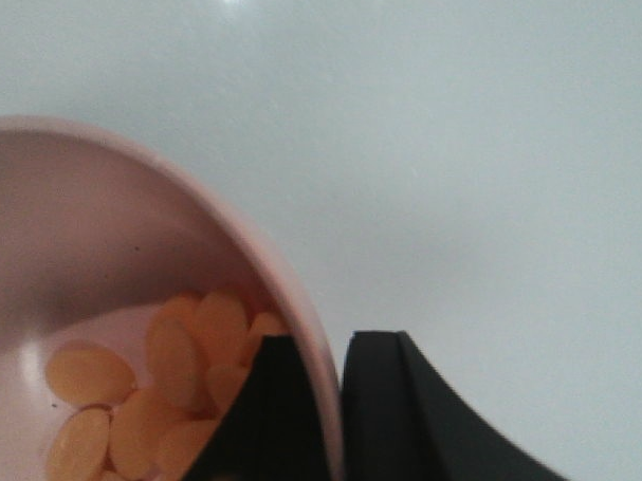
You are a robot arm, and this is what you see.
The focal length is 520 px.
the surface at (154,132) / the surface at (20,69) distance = 2.4 inches.
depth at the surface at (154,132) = 8.1 inches.
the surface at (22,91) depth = 8.3 inches.
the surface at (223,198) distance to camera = 7.5 inches.
